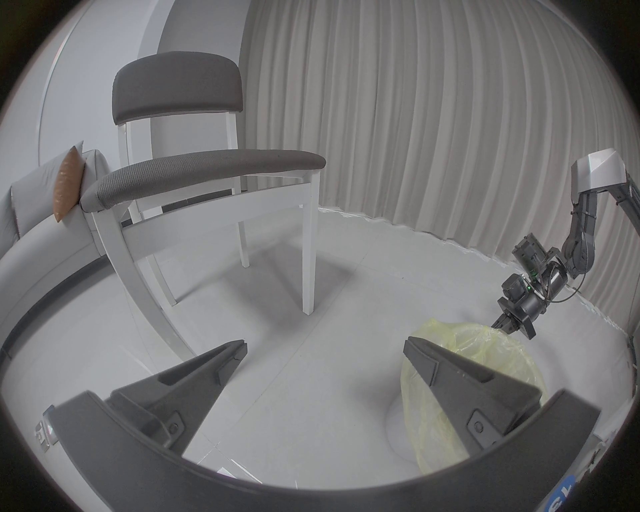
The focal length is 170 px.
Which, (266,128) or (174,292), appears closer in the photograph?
(174,292)

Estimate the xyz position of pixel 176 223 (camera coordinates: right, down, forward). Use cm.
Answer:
(-16.4, -3.8, 16.1)

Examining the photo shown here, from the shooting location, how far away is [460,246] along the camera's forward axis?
3.459 ft

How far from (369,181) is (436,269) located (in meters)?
0.83

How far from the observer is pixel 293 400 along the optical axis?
1.025 feet

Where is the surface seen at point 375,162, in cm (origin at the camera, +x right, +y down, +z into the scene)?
(42.0, -70.3, 115.1)

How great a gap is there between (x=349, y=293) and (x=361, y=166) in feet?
3.41

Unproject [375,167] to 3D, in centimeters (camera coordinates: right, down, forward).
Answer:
(41.8, -67.3, 117.0)

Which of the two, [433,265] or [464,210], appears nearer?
[433,265]

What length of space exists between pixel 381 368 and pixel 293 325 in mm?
276

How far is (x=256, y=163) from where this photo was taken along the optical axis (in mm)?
192

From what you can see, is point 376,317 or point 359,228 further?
point 359,228

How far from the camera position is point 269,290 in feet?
2.00

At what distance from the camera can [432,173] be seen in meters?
0.96

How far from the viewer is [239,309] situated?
1.710ft

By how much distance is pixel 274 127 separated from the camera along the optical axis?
1370 mm

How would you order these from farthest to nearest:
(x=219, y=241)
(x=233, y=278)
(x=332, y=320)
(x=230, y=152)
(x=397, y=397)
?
1. (x=219, y=241)
2. (x=233, y=278)
3. (x=332, y=320)
4. (x=397, y=397)
5. (x=230, y=152)

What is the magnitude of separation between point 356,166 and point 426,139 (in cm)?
54.3

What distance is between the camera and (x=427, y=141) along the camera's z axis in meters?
0.90

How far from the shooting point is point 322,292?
0.62 metres

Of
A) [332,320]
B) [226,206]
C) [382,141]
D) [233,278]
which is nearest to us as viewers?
[226,206]

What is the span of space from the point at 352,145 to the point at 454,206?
0.86m

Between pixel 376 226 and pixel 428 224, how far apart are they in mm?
399
